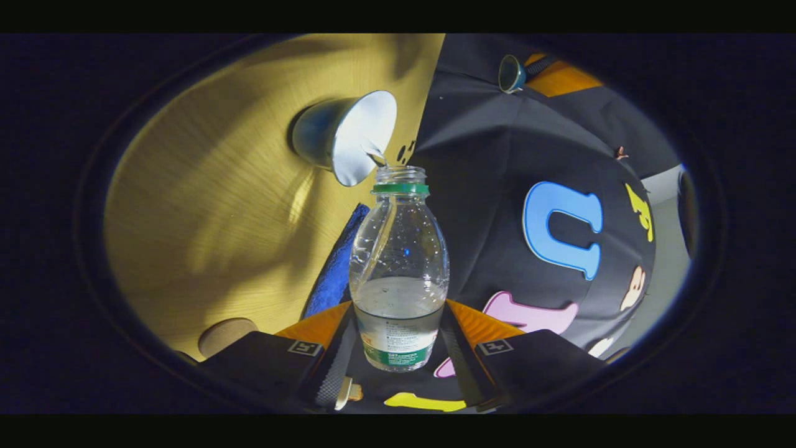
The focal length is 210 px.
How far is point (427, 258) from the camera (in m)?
0.109
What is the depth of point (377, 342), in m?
0.120
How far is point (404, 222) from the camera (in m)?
0.109
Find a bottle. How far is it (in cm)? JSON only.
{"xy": [399, 271], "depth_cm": 10.7}
